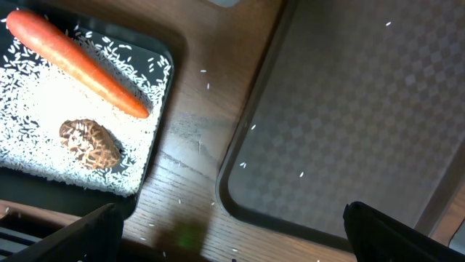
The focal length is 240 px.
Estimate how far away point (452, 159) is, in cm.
31.0
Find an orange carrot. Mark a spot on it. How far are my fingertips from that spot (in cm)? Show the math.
Where the fingertips would meet: at (232, 215), depth ≈ 9.5 cm
Orange carrot: at (38, 33), depth ≈ 20.6 cm
Ahead = object depth - fingertip depth = 20.6 - 9.5 = 11.1 cm
Right of the fingertips ≈ -17.2 cm
Down from the fingertips ≈ -12.0 cm
Distance = √(ahead² + right² + down²) = √(11.1² + (-17.2)² + (-12.0)²) = 23.7 cm
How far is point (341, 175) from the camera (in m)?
0.298
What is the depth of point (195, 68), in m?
0.253
